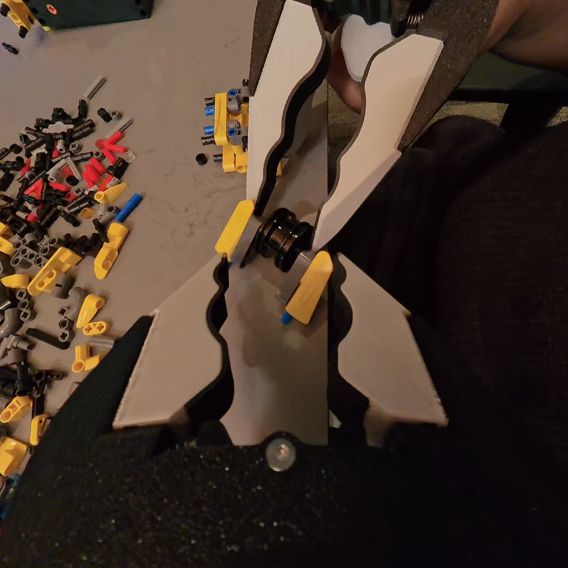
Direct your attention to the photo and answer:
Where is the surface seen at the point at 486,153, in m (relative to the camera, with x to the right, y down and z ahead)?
(0.200, -0.130, 0.267)

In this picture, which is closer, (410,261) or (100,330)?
(100,330)

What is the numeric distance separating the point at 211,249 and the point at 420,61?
0.458 ft

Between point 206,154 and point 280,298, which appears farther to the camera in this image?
point 206,154

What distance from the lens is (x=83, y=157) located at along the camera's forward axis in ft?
0.673

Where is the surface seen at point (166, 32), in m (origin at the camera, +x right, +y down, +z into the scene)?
(-0.105, -0.224, 0.238)

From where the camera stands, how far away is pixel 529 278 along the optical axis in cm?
16.1

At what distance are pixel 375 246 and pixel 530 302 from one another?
0.433 ft

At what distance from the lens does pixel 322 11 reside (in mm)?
127

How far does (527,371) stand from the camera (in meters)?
0.154

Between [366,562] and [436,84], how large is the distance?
14.9cm

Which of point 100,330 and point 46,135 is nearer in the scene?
point 100,330

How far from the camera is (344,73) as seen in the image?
0.154 m

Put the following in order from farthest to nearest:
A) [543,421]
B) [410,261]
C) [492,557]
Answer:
[410,261], [543,421], [492,557]

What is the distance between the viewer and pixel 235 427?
0.145 meters

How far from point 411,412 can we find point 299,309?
82 millimetres

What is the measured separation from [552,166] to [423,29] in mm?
136

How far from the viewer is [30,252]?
0.184 metres

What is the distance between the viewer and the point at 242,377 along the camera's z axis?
0.151 metres

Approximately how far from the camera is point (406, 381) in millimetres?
71

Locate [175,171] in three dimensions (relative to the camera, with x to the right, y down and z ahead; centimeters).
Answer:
(-8.0, -8.2, 19.6)

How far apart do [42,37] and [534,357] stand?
18.90 inches

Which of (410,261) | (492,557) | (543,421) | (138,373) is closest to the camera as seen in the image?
(492,557)
